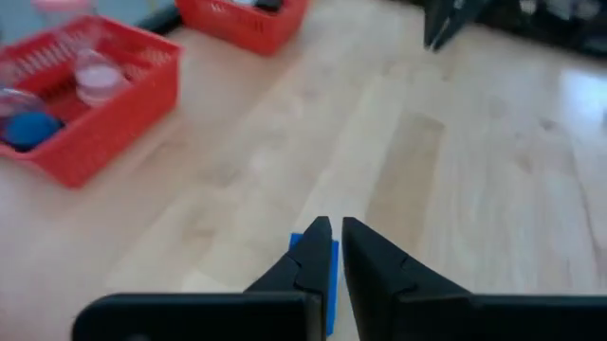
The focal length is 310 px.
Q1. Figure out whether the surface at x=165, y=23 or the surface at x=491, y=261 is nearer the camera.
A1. The surface at x=491, y=261

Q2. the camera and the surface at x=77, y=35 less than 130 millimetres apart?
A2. No

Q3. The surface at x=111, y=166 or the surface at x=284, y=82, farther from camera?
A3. The surface at x=284, y=82

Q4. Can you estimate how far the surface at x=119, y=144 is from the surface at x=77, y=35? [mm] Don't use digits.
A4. Ninety-one millimetres

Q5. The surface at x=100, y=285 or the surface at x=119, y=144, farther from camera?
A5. The surface at x=119, y=144

